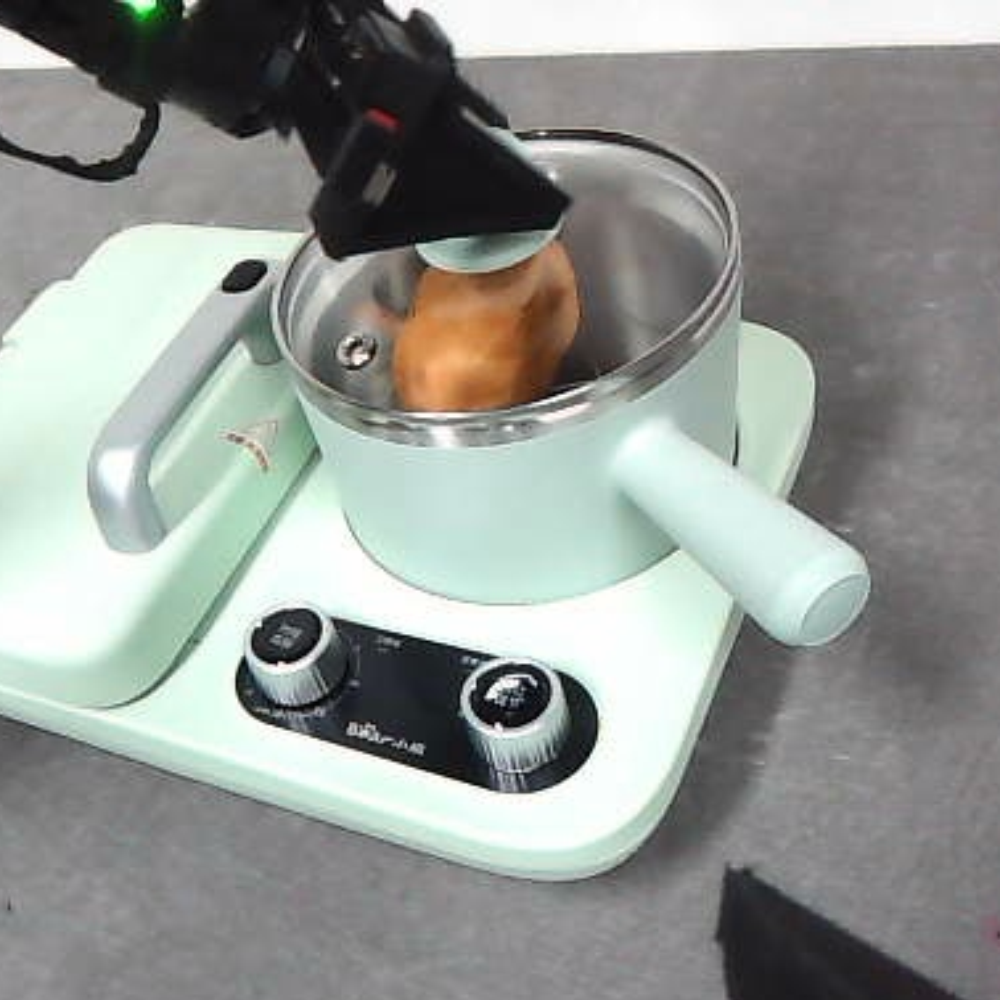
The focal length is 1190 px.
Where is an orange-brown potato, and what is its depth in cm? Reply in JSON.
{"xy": [488, 337], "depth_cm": 40.8}
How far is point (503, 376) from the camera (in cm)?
41.1
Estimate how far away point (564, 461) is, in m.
0.372
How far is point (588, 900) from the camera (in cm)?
41.1
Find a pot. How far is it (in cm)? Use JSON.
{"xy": [541, 501], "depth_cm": 38.5}
